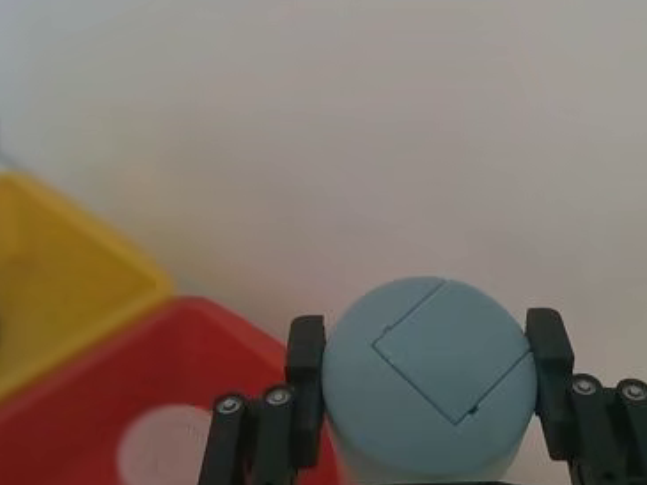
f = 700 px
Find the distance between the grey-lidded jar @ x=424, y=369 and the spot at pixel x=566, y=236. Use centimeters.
~19.3 centimeters
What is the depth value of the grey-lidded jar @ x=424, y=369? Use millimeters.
It's about 153 millimeters away.
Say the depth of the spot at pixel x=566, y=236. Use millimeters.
It's 319 millimeters away.
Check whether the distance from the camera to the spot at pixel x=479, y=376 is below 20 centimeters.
Yes.
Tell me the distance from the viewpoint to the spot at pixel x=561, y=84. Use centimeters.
The camera is 29.1 centimeters from the spot at pixel x=561, y=84.
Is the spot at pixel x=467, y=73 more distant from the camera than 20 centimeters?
Yes.
